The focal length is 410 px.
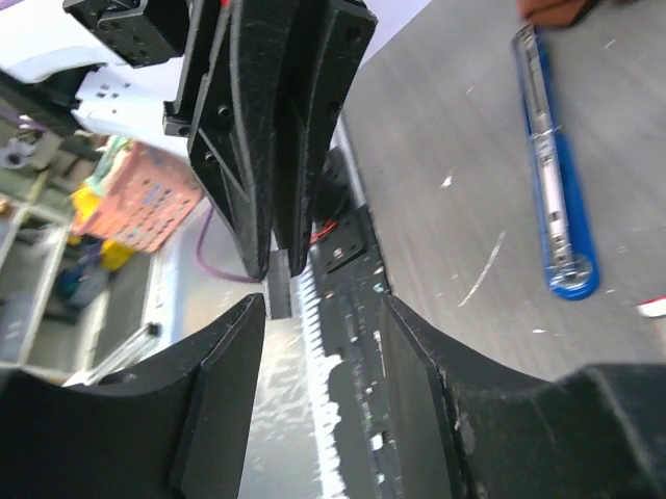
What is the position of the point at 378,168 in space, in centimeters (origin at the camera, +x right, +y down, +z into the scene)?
(6.6, -11.1, 53.4)

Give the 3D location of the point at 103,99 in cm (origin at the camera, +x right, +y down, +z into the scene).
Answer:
(-24.4, -16.9, 44.1)

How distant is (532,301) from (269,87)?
274 millimetres

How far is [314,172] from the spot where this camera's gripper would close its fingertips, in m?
0.071

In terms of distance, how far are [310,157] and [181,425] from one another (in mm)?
144

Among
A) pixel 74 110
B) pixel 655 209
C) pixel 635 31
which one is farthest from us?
pixel 74 110

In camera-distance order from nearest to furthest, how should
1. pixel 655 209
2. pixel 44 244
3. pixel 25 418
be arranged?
pixel 25 418
pixel 655 209
pixel 44 244

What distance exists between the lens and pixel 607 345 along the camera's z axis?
285 millimetres

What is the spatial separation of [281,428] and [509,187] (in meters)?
0.358

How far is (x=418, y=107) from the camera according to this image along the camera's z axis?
525 mm

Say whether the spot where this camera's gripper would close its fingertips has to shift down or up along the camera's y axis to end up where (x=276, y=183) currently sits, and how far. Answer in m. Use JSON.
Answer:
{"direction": "up", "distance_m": 0.053}

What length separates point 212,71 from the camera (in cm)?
17.8

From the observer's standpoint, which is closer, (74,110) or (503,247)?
(503,247)

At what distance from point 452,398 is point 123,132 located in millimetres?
492

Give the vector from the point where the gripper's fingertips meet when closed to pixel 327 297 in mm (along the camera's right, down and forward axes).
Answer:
(2, 36, 353)

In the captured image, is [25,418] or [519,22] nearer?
[25,418]

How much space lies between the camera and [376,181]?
527 mm

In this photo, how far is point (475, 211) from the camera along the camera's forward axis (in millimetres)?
405

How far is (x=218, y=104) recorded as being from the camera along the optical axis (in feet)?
0.625

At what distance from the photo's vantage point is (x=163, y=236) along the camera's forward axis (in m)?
0.948

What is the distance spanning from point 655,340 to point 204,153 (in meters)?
0.306

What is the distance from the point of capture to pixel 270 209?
18.4cm

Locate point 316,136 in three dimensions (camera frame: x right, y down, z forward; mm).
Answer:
(-5, -54, 189)

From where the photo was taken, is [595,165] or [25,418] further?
[595,165]

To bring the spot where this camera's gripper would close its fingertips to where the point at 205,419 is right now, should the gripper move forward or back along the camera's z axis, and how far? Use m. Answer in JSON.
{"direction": "back", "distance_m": 0.072}

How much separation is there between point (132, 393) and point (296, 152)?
151 mm

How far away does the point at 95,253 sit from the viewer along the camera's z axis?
3.896 m
